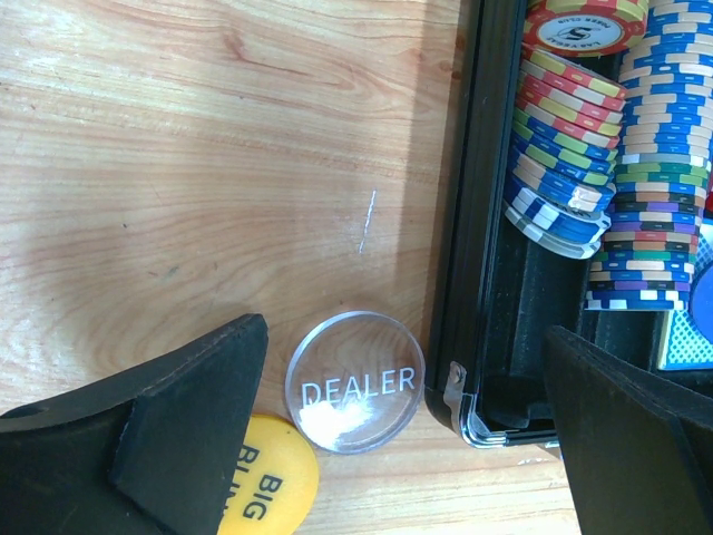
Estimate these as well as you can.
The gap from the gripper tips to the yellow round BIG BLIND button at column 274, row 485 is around 6.7 centimetres.
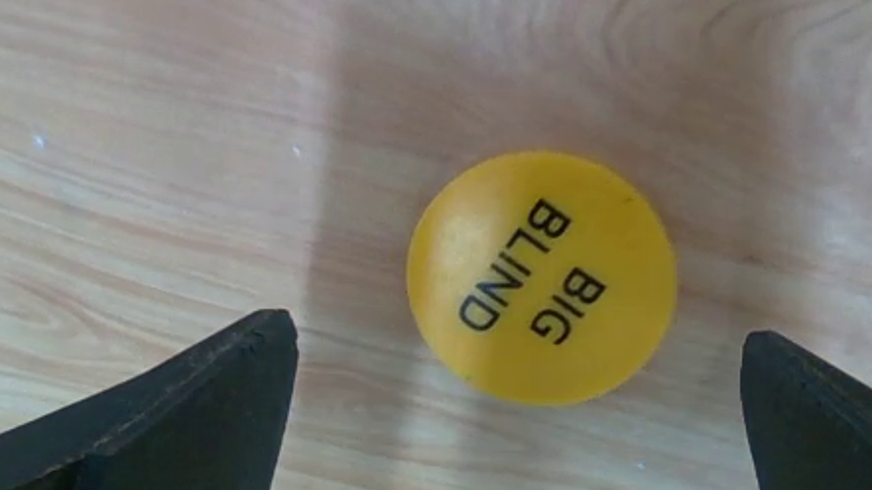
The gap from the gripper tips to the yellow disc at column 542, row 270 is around 1.4 centimetres.
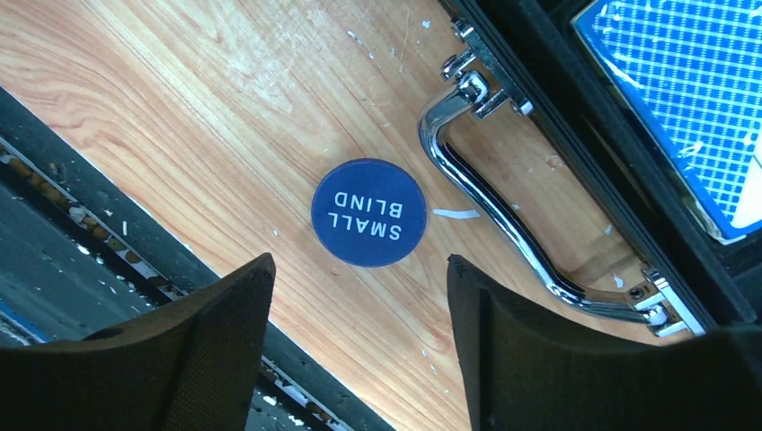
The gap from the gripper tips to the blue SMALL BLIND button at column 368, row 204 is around 2.4 centimetres.
